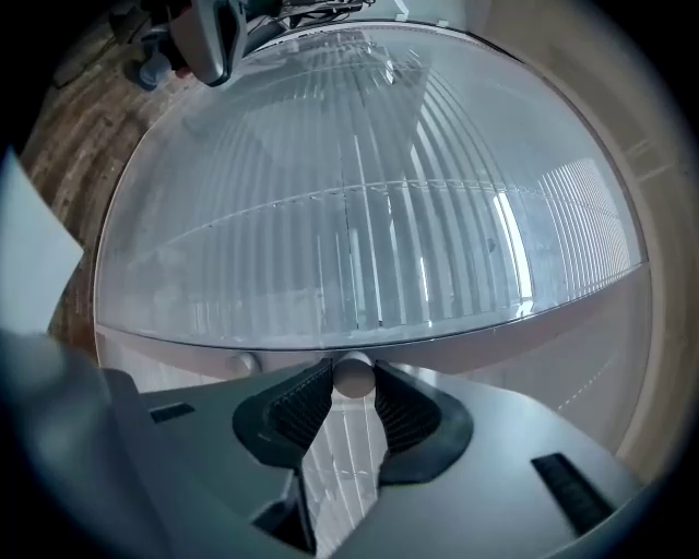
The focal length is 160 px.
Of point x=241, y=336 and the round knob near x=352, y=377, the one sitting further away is point x=241, y=336.
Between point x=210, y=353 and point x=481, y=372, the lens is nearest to point x=481, y=372.
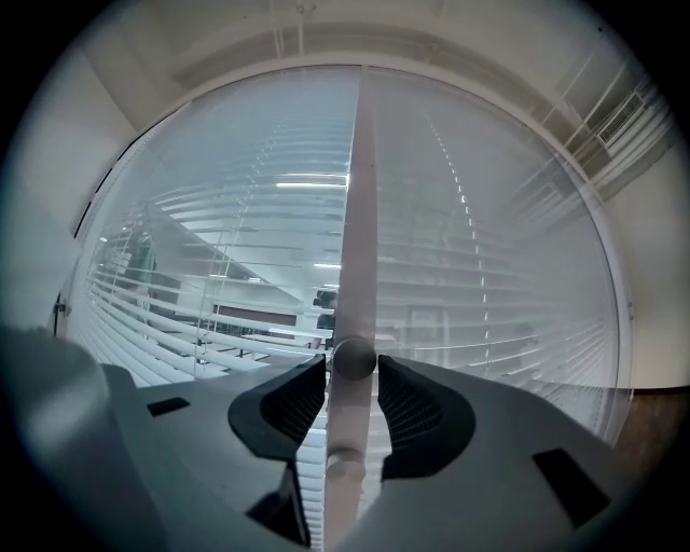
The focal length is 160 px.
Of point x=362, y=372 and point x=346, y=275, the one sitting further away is point x=346, y=275.
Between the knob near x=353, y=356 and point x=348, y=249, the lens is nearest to the knob near x=353, y=356.
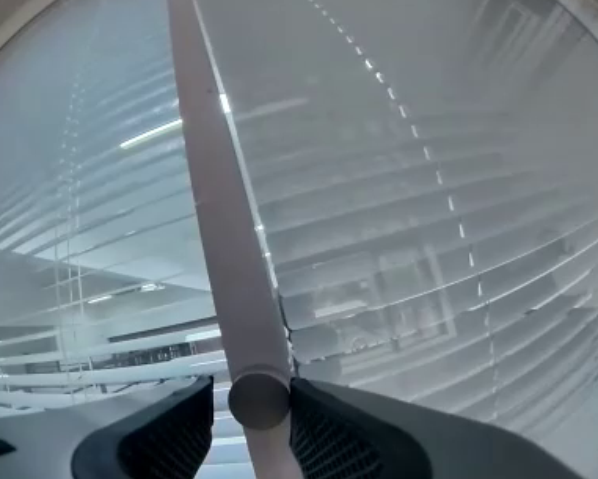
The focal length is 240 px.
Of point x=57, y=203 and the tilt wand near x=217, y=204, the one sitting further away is point x=57, y=203.
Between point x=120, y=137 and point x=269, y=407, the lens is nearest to point x=269, y=407.
